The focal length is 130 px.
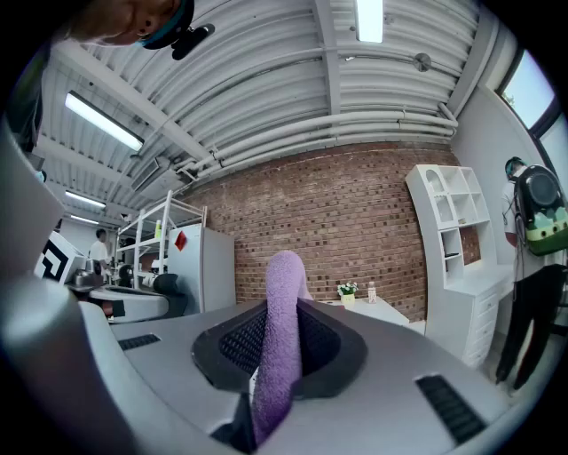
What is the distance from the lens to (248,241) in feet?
5.193

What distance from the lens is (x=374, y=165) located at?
133.9cm

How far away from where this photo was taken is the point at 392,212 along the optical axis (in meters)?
1.202

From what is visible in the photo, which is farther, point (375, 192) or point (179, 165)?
point (179, 165)

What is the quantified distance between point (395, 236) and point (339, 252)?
627mm

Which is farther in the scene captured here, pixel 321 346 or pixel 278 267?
pixel 278 267

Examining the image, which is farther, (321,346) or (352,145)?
(352,145)

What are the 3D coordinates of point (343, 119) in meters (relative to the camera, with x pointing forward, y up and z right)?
(1.094, 1.177, 0.622)

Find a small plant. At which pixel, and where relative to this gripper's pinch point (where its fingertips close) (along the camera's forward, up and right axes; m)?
[347, 291], offset (0.948, -0.462, 0.556)

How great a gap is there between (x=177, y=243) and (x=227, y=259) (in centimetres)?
53.3

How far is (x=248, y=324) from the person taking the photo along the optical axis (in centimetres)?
6.9

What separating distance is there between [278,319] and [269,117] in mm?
2024

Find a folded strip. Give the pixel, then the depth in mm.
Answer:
(282, 321), 84 mm

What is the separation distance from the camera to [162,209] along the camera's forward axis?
1.287 meters

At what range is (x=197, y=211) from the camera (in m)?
1.728

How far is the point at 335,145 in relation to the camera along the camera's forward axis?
1.515 metres

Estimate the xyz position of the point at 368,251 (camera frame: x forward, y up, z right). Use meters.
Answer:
(1.210, -0.200, 0.844)

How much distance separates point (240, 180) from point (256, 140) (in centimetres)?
64.3

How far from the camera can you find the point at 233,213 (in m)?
1.717
